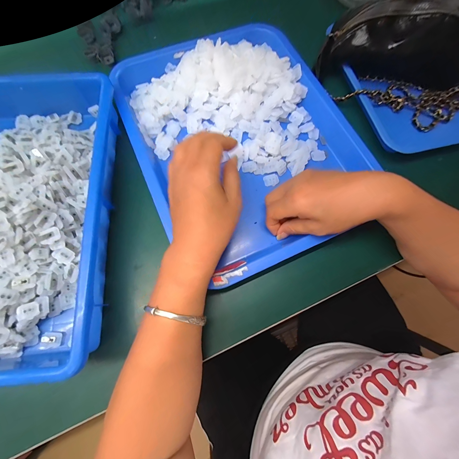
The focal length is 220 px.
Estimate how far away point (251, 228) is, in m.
0.31
